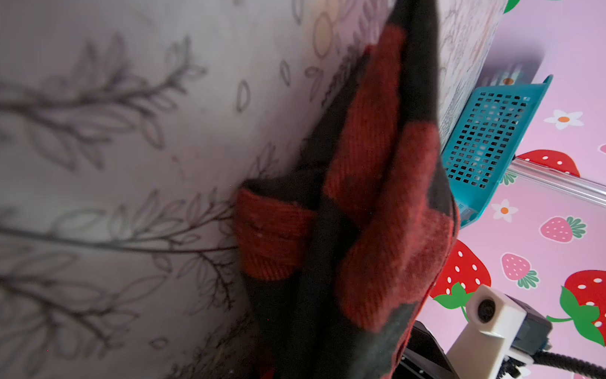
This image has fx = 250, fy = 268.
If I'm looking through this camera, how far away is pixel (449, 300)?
That's 65.7 cm.
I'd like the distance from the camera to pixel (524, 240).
Around 62.5 cm.
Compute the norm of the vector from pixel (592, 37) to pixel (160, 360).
~62.2 cm
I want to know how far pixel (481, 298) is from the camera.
Estimated at 18.9 cm.
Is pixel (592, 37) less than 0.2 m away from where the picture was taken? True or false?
false
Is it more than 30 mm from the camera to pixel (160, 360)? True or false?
true
